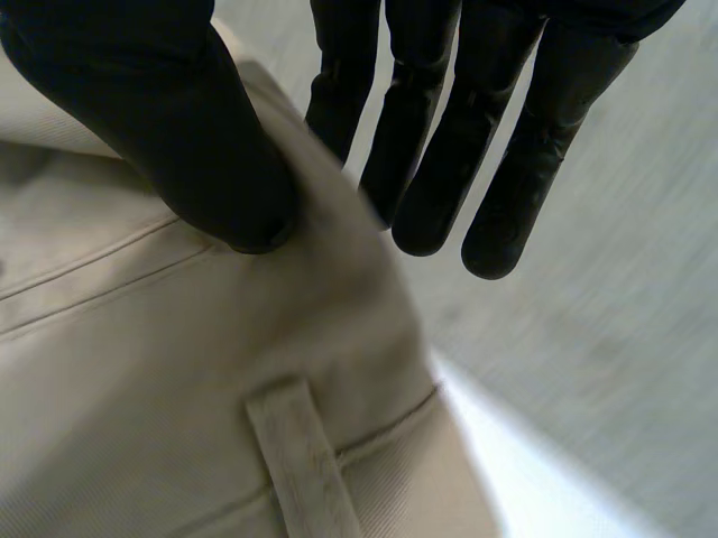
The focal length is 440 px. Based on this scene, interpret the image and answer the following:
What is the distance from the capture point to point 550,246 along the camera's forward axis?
0.590 m

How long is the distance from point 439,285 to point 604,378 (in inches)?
9.79

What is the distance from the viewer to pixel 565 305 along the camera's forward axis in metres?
0.589

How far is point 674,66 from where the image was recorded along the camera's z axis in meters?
0.517

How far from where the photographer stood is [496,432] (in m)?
0.572

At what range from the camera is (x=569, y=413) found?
1.965 ft

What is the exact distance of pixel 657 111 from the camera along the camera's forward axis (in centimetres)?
52.7

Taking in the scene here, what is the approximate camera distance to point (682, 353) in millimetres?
539

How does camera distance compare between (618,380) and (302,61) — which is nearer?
(618,380)

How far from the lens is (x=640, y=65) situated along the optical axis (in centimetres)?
53.0

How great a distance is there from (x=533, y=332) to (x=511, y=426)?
13.5 cm

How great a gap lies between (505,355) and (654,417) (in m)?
0.193

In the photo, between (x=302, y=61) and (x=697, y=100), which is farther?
(x=302, y=61)

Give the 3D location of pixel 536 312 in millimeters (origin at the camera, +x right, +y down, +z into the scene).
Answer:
(249, 64, 604)

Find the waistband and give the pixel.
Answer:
(169, 392)

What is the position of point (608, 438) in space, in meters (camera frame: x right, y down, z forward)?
(0.337, 0.231, 0.582)

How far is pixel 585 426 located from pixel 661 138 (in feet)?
1.251
